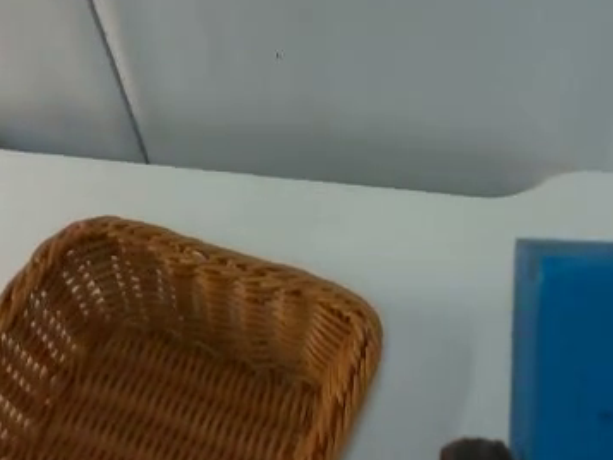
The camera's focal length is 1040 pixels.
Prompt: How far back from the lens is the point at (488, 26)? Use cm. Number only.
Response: 56.5

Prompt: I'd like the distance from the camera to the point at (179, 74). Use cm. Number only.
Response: 65.1

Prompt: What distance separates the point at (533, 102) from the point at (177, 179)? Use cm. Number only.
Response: 22.9

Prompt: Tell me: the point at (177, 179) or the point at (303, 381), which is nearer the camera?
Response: point at (303, 381)

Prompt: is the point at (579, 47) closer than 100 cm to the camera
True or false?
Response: true

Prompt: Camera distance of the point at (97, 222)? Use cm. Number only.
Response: 57.2

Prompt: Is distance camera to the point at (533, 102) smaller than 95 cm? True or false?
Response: true

